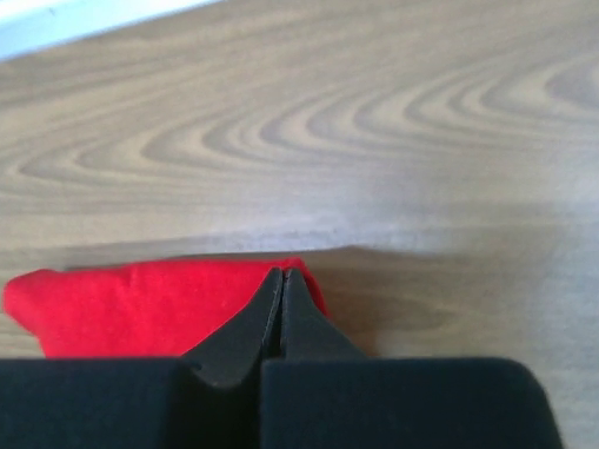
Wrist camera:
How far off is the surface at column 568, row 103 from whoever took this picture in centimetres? 14.9
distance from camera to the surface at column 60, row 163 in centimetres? 24.6
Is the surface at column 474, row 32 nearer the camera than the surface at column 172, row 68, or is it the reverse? surface at column 474, row 32
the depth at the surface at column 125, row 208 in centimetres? 22.7
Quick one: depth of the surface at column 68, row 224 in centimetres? 24.4
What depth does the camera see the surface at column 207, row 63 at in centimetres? 20.6
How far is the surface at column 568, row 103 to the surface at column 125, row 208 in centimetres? 19.4
